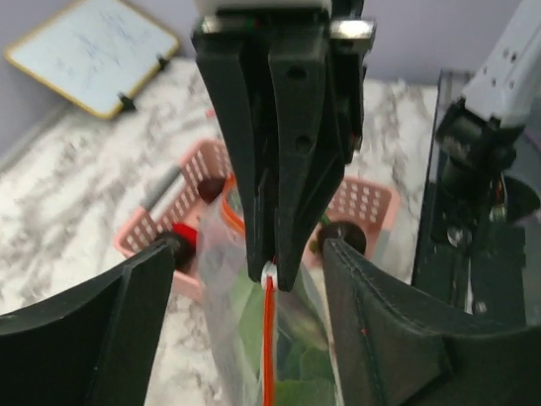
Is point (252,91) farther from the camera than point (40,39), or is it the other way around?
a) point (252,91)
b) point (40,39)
b
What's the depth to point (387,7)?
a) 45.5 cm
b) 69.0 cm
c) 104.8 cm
b
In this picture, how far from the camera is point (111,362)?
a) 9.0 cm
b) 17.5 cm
a
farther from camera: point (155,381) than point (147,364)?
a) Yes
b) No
a
